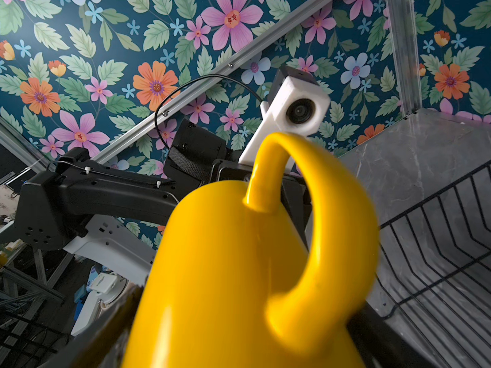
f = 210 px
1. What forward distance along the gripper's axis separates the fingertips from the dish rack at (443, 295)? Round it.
approx. 0.14 m
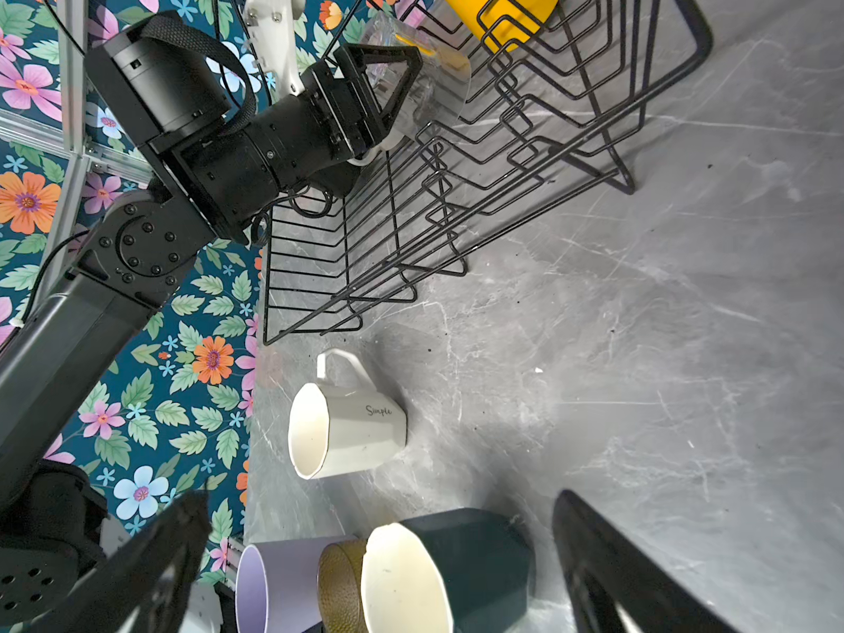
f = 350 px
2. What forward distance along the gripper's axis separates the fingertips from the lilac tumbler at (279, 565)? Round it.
approx. 0.14 m
